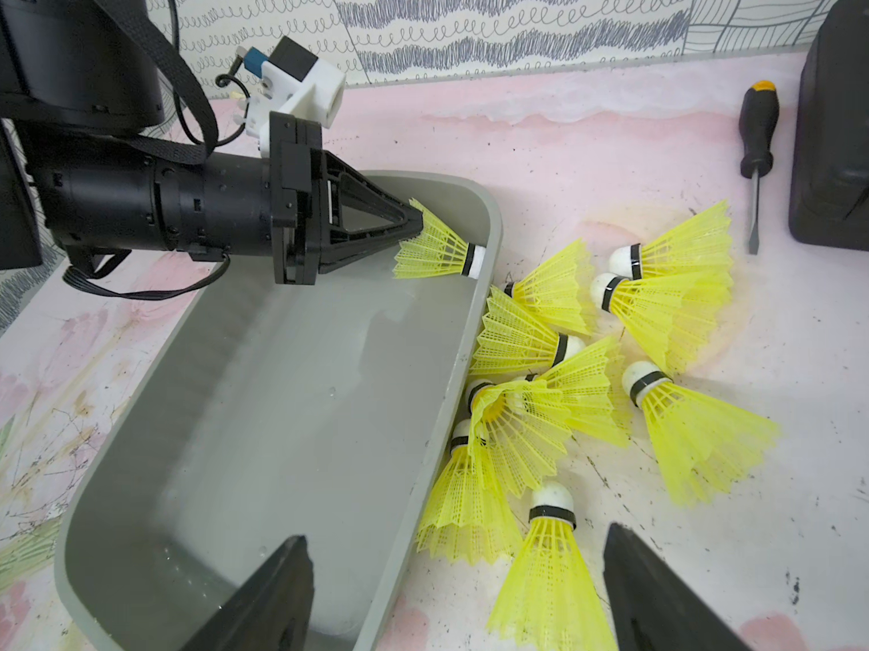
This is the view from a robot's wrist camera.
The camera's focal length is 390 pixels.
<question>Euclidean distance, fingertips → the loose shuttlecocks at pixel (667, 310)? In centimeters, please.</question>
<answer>The straight-line distance between the gripper tips and the loose shuttlecocks at pixel (667, 310) is 19.8 cm.</answer>
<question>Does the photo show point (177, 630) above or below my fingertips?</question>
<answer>In the photo, point (177, 630) is below the fingertips.</answer>
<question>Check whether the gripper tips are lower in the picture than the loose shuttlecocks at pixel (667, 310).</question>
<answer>Yes.</answer>
